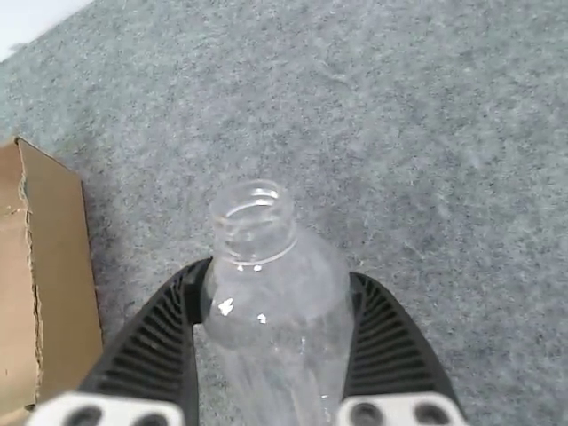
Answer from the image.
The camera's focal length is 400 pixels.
Estimate how far from the lens point x=357, y=223 is. Give it in cm.
22.4 cm from the camera.
Compute the depth of point x=390, y=311 in camera coordinates. Give it in cm.
It's 10.7 cm away.
At what distance from the camera does point x=97, y=117 appear in cm?
Approximately 31.2 cm.
Compute the depth of point x=426, y=366 in camera coordinates. Give it in cm.
I'd say 8.8 cm.
please estimate depth for point x=27, y=290
Give it in cm.
About 27.4 cm.
At what distance from the camera does point x=88, y=278 appear in cm?
The depth is 24.5 cm.
What's the distance between point x=88, y=278 and point x=426, y=366 in cm?
Approximately 22.0 cm.
